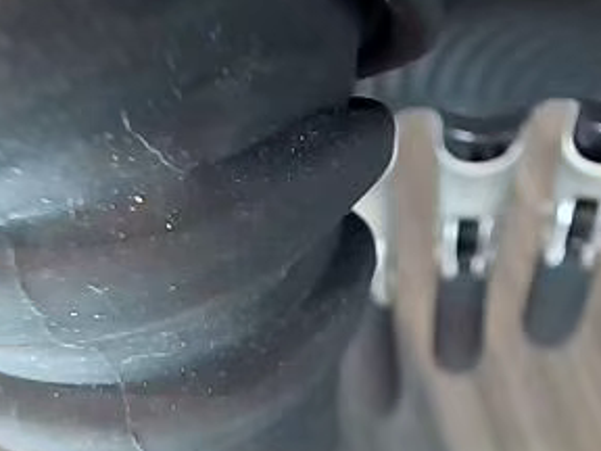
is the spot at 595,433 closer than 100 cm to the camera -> yes
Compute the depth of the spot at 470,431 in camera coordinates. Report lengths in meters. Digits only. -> 0.563
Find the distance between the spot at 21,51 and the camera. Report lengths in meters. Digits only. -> 0.052
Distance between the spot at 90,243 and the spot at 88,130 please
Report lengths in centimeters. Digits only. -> 1.1
